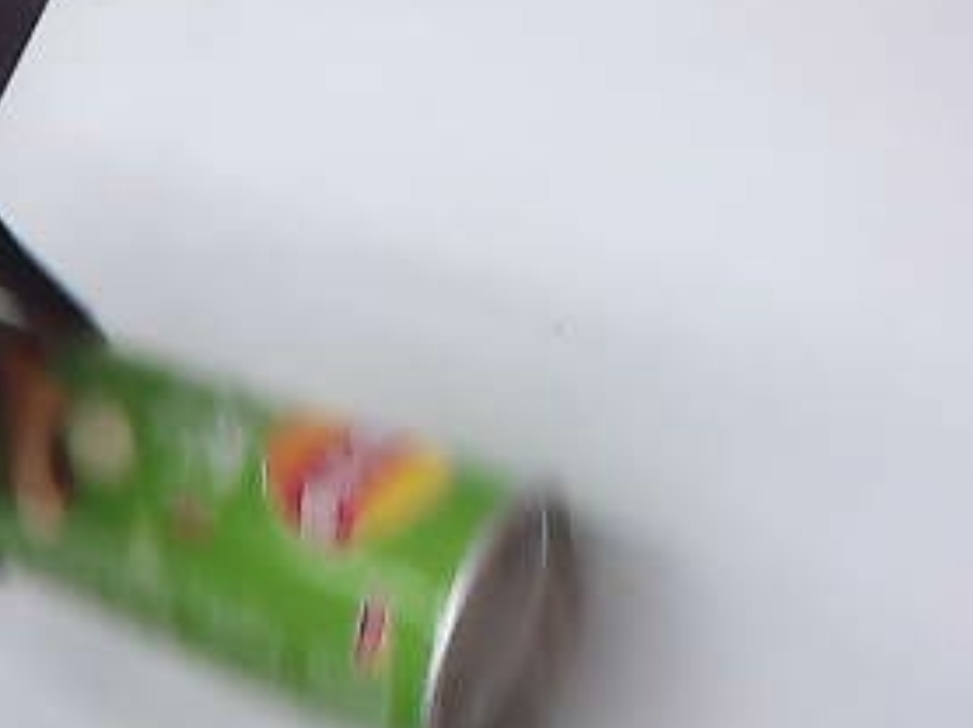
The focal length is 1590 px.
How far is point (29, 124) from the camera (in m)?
0.652
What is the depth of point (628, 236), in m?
0.428
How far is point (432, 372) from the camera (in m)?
0.453
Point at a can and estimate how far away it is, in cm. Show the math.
Position in the image: (376, 575)
Edge pixels: (178, 638), (283, 409)
Span in the image = sqrt((283 - 178)**2 + (638 - 409)**2) = 252 px
Real span ~ 5.4 cm
Distance = focal length * real span / span in the image = 1590 * 5.4 / 252 = 34.1 cm
